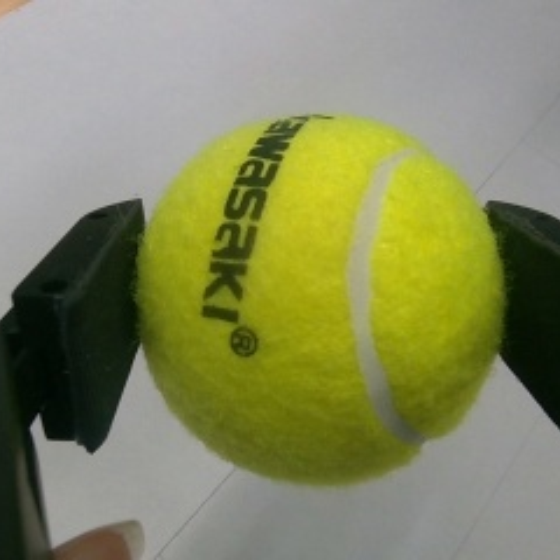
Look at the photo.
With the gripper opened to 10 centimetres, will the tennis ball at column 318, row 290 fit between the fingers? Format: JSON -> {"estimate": true}
